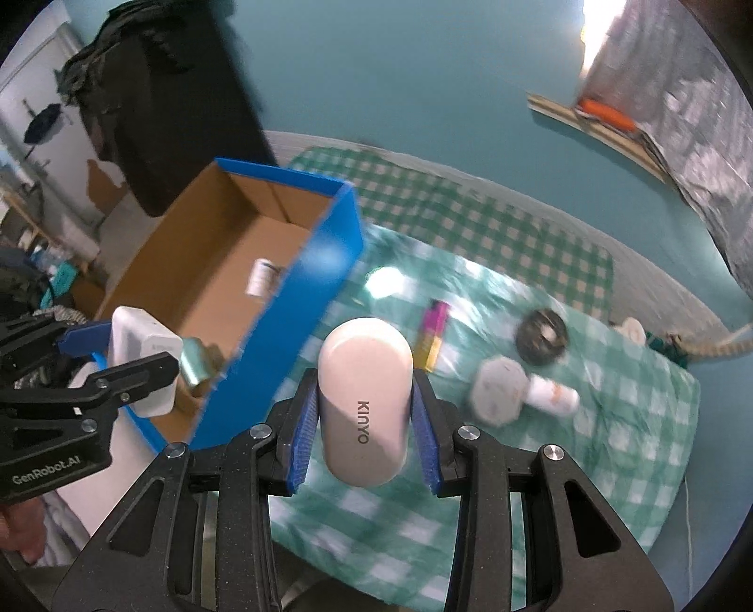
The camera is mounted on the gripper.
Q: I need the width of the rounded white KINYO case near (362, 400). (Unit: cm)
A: Looks like 3.4 cm.
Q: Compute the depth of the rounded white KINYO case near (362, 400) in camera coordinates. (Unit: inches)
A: I'd say 4.0 in.
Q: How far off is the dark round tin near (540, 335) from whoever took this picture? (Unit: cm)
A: That's 25.6 cm.
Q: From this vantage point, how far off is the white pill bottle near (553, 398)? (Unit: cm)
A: Roughly 22.4 cm from the viewpoint.
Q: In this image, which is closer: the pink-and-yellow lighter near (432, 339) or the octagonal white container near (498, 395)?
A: The octagonal white container.
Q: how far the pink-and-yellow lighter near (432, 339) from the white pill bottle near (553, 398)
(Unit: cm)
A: approx 14.0 cm
